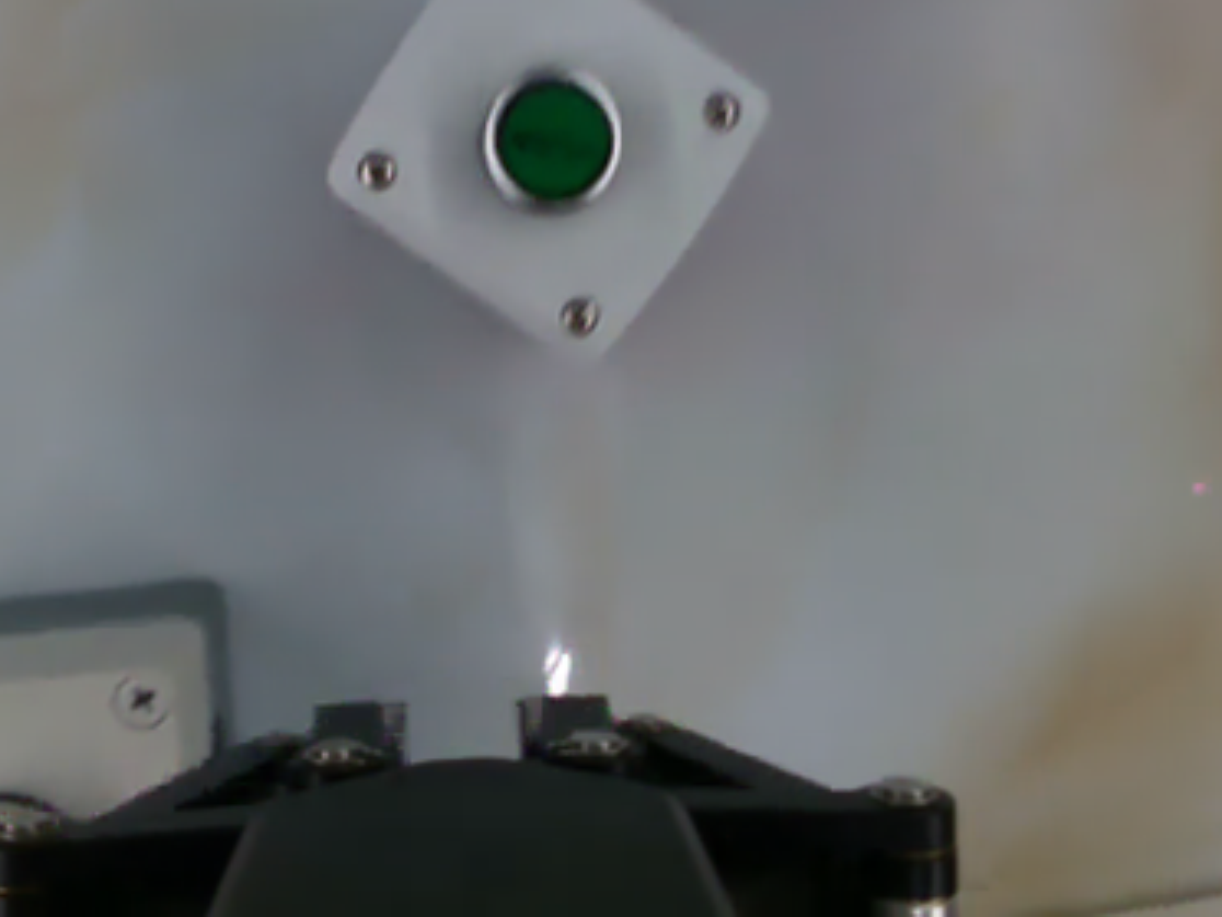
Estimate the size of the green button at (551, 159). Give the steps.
True size ≈ 2.5 cm
Edges: (551, 80), (551, 205)
Size in pixels = 205 - 80 = 125 px
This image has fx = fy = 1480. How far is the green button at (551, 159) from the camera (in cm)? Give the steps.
Distance from the camera = focal length * true size / size in pixels = 1480 * 2.5 / 125 = 29.6 cm
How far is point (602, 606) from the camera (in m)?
0.397
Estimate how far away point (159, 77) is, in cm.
38.1
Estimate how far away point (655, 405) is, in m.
0.393
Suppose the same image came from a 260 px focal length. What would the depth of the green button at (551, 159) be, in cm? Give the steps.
Distance from the camera = focal length * true size / size in pixels = 260 * 2.5 / 125 = 5.2 cm
